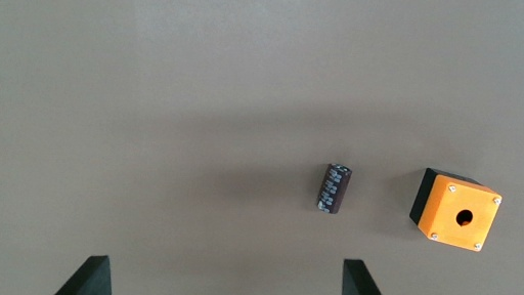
Query: How far does the arm still need to advance before the fingertips are even with the orange box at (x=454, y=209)?
Result: 31.2 cm
Query: how far is the orange box off the gripper centerline, left or right?
Result: right 25.9 cm
